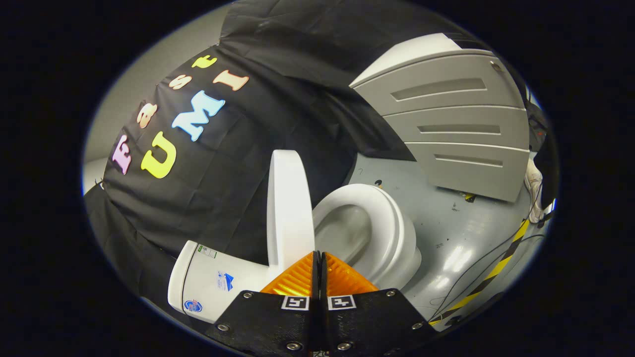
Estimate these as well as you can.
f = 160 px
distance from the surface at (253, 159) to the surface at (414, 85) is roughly 95.6 cm
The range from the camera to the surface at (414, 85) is 21.4 cm.
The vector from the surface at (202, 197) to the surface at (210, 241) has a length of 34.1 cm.
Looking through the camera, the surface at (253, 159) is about 94.9 cm away.
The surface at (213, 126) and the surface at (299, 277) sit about 115.5 cm from each other.
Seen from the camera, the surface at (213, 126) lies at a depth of 83.8 cm.
